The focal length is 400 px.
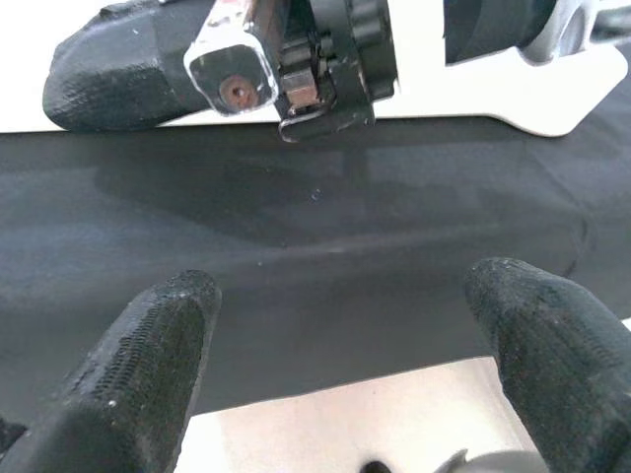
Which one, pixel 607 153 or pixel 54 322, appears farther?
pixel 607 153

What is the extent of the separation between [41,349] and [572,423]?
0.162 m

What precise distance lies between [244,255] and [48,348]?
0.254 feet

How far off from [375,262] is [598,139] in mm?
195

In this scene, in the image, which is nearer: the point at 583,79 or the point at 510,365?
the point at 510,365

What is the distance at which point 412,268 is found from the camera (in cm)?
19.0

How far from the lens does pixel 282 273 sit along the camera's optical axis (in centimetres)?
17.1

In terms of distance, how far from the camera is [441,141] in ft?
0.743

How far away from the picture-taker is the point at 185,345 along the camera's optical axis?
7.6 cm

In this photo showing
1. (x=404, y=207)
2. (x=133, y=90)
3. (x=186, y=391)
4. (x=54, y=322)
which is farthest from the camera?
(x=404, y=207)

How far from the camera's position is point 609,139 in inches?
10.53

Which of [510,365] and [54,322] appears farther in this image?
[54,322]

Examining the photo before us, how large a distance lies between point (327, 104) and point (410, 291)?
4.35 inches

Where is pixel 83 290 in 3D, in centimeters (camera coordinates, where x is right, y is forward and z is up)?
(-8.5, 14.5, -2.0)

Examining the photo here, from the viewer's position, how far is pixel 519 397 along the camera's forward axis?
77 mm

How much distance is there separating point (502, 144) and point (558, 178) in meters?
0.038

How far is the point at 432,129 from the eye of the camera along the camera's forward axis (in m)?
0.229

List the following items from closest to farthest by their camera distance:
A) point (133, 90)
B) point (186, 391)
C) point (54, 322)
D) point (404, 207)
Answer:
point (186, 391) < point (133, 90) < point (54, 322) < point (404, 207)

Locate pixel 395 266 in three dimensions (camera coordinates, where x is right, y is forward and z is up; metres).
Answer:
(0.036, 0.187, -0.014)

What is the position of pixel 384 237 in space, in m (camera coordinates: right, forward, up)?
(0.030, 0.186, -0.001)

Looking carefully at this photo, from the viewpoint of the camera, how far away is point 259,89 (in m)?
0.087

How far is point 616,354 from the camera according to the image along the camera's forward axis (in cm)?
6.1

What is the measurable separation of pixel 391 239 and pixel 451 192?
48mm
